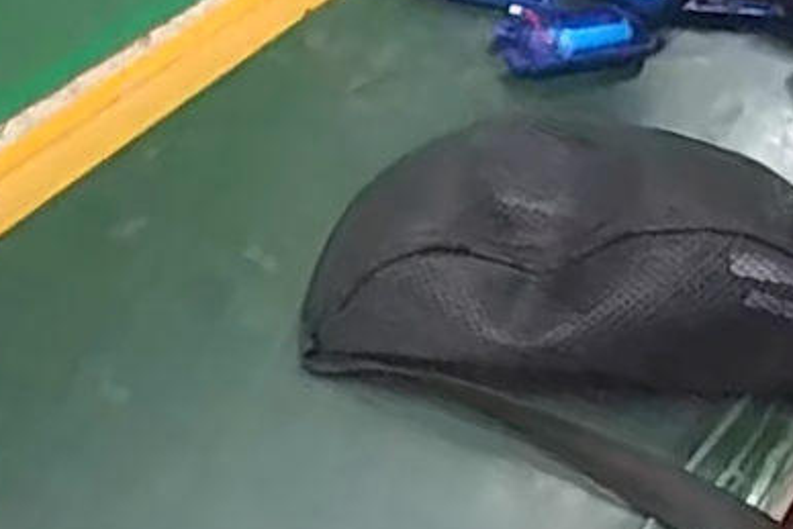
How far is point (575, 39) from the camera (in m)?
0.730
